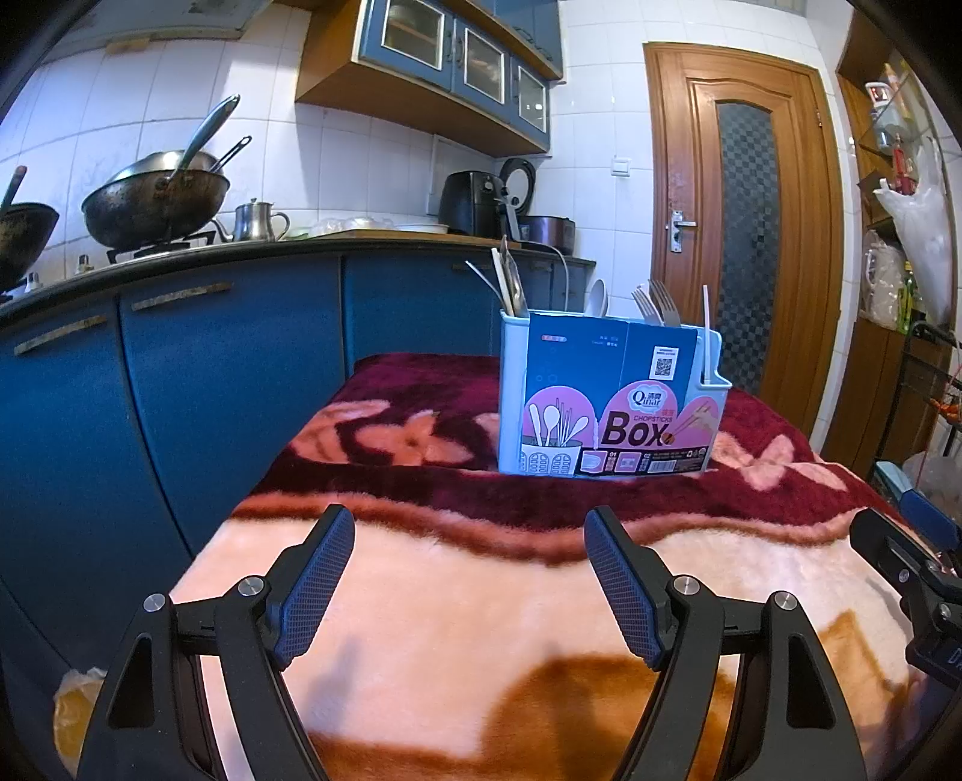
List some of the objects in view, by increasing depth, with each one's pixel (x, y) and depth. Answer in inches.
- metal fork: [650, 315]; 10.4 in
- metal fork: [659, 293]; 10.7 in
- blue kitchen cabinet: [227, 363]; 17.8 in
- silver metal kettle: [252, 220]; 28.6 in
- blue kitchen cabinet: [432, 303]; 30.8 in
- black air fryer: [468, 205]; 43.9 in

